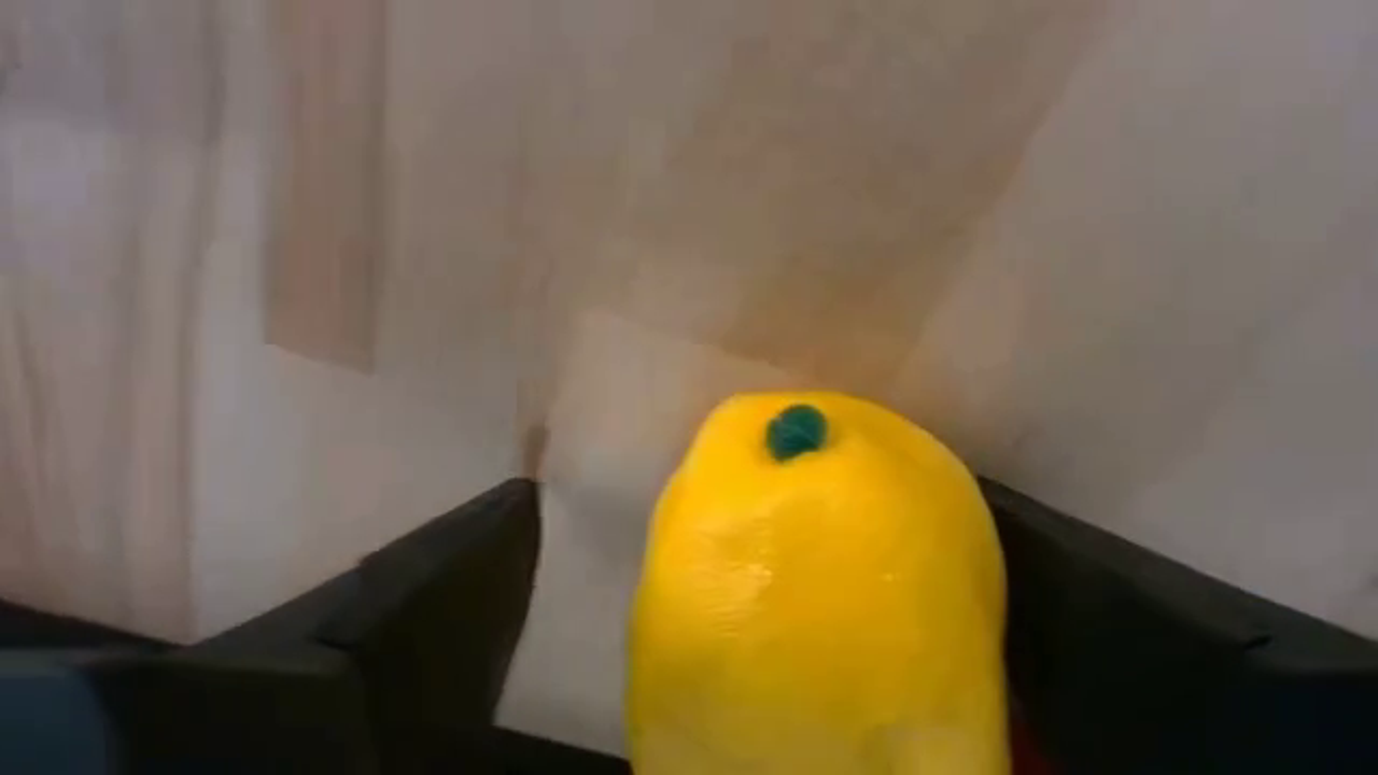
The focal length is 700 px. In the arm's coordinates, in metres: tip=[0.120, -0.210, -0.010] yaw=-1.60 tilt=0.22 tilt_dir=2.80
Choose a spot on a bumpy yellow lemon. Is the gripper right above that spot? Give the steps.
Bumpy yellow lemon: pixel (821, 612)
Going straight down, the gripper lands at: (757, 515)
Error right in the picture ≈ 0.006 m
Error up in the picture ≈ 0.016 m (as if seen from straight overhead; perspective puts the point's pixel below the landing spot)
Picture right, in the arm's axes = (cos(yaw), sin(yaw)) = (cos(-1.60), sin(-1.60)) = (-0.029, -1.000)
Picture up, in the arm's axes = (-sin(yaw), cos(yaw)) = (1.000, -0.029)
Move = error right × picture right + error up × picture up = 0.006 × (-0.029, -1.000) + 0.016 × (1.000, -0.029) = (0.016, -0.006) m
Target = tip + move = (0.120, -0.210) + (0.016, -0.006) = (0.136, -0.216) m
Length of the move = √(0.016² + (-0.006)²) = 0.017 m
Lined up (within 0.02 m)? 0.017 < 0.02, so yes
